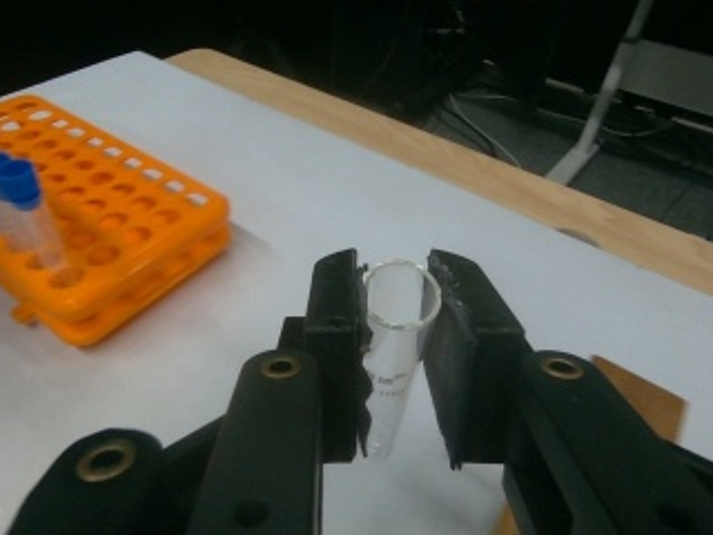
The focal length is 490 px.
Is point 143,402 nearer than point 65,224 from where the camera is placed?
Yes

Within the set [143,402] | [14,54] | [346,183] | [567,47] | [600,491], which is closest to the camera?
[600,491]

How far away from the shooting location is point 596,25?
1.764m

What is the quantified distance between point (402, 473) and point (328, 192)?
236 mm

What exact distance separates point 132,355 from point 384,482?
0.161 metres

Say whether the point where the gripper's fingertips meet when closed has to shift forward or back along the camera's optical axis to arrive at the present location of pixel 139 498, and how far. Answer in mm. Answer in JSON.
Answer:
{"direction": "back", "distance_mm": 61}

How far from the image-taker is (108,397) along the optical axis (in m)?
0.261

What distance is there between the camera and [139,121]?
0.471 metres

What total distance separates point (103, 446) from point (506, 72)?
196.6cm

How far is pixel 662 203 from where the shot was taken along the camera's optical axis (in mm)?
1513

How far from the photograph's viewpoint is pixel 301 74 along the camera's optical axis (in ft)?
5.358

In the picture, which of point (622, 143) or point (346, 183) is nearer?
point (346, 183)

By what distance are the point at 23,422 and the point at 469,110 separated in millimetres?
1849

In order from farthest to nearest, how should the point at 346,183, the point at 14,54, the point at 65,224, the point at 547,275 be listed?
the point at 14,54, the point at 346,183, the point at 547,275, the point at 65,224

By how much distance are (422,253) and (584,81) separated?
1910 millimetres

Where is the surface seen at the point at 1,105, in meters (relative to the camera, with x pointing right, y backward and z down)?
(-0.293, -0.388, -0.133)

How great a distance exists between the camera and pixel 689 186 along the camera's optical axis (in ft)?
5.194

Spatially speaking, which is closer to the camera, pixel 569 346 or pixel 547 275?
pixel 569 346

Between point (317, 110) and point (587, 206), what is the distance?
0.980 feet

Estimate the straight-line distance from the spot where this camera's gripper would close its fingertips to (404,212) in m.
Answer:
0.283

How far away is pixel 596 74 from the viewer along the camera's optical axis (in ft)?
6.159

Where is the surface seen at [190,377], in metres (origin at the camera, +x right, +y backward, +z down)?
(-0.094, -0.273, 0.063)

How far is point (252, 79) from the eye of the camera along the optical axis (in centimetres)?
59.1

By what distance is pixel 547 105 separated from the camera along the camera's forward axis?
190.9 cm

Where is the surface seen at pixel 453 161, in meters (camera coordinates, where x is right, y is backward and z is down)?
(0.097, -0.487, -0.106)

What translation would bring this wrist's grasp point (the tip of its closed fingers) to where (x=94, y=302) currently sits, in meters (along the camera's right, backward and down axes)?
(-0.146, -0.142, 0.012)

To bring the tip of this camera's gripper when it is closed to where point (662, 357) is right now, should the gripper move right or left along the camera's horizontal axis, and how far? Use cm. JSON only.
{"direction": "right", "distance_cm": 18.3}
